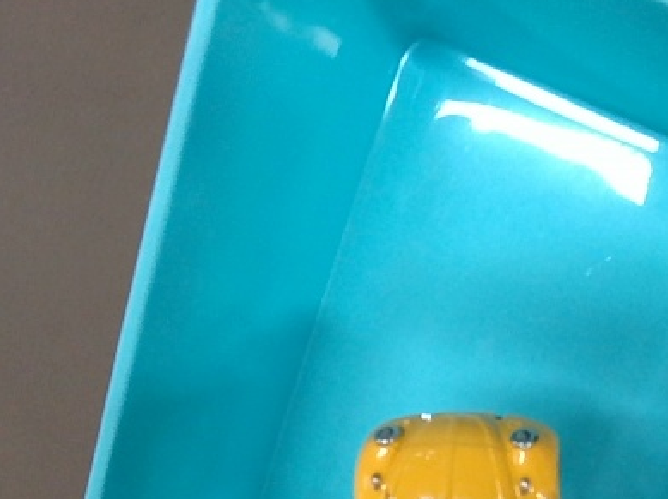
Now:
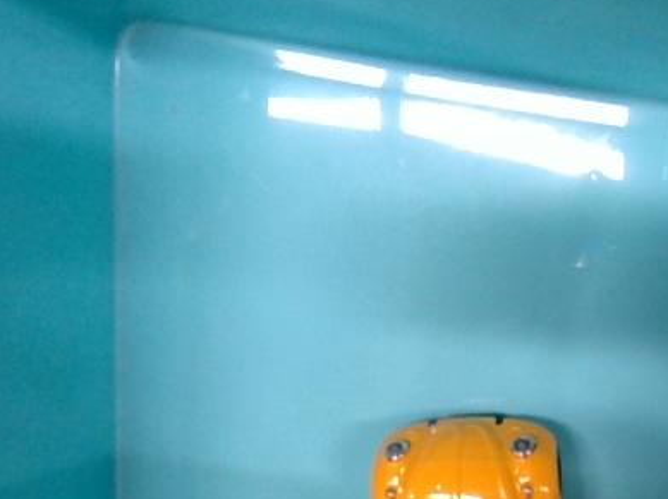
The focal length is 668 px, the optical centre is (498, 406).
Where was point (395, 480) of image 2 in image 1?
moved
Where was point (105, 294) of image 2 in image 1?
[334, 218]
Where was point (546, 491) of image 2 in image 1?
moved
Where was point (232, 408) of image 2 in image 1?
[400, 323]
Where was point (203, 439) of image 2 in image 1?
[371, 341]
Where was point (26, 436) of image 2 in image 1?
[265, 307]
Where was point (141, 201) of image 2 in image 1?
[380, 158]
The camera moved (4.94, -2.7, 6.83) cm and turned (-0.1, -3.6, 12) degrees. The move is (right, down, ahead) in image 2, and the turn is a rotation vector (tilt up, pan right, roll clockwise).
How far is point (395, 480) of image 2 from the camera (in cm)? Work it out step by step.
Same point in image 1: it moved, so can't triangulate
Estimated depth ≈ 16.4 cm
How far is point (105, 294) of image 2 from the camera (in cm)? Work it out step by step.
Same point in image 1: (334, 218)
Lens distortion: small
Without the rotation = (334, 218) rotated by (0.1, 3.6, -12) degrees = (343, 253)
Parallax in x = 343 − 105 = 238 px
Pixels from centre = 343 − 498 = -155 px
Depth = (focal length × move right − pixels from centre × move ahead) ÷ parallax = (668 × 4.94 − (-155) × 6.83) ÷ 238 = (3299.92 − (-1058.65)) ÷ 238 = 4358.57 ÷ 238 = 18.3 cm
